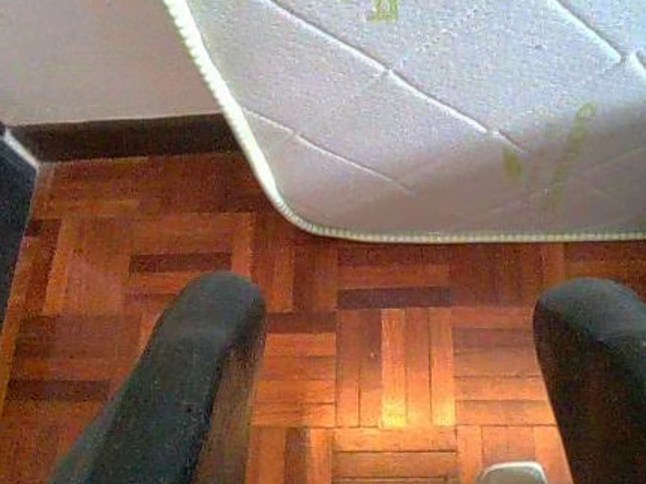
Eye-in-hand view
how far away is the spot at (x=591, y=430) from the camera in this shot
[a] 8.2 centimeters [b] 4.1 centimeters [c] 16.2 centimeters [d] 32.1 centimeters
[a] 8.2 centimeters
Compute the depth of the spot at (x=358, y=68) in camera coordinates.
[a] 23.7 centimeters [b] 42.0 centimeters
[b] 42.0 centimeters
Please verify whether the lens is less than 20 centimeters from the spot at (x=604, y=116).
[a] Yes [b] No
[b] No
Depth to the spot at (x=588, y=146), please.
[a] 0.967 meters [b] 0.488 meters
[b] 0.488 meters
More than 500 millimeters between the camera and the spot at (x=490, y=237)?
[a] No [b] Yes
[b] Yes
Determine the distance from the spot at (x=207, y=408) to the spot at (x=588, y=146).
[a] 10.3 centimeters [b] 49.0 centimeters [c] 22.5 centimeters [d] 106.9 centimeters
[b] 49.0 centimeters
